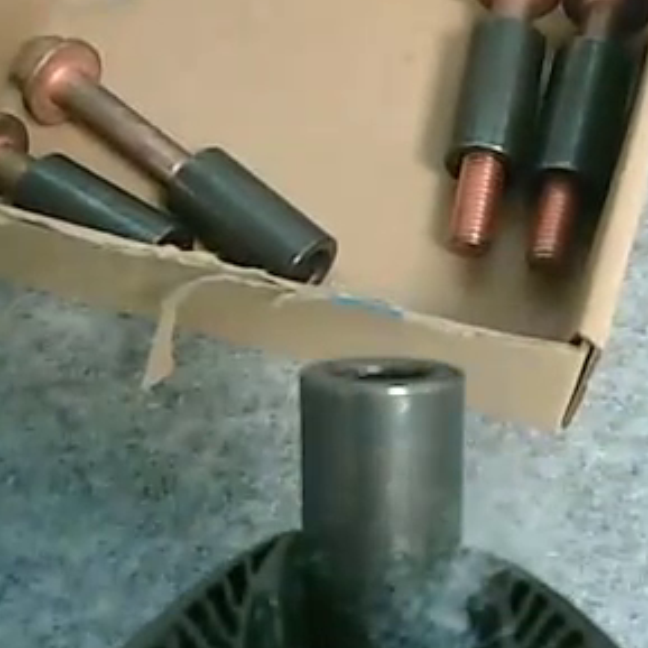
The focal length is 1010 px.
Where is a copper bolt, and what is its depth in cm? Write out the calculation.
Position in the image: (57, 72)
Edge pixels: (27, 41), (139, 166)
Size in pixels = √((139 − 27)² + (166 − 41)²) = 168 px
Physical size ≈ 3.8 cm
Depth = focal length × physical size / size in pixels = 1010 × 3.8 / 168 = 22.8 cm
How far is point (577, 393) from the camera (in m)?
0.189
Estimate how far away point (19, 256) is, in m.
0.201
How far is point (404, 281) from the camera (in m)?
0.223
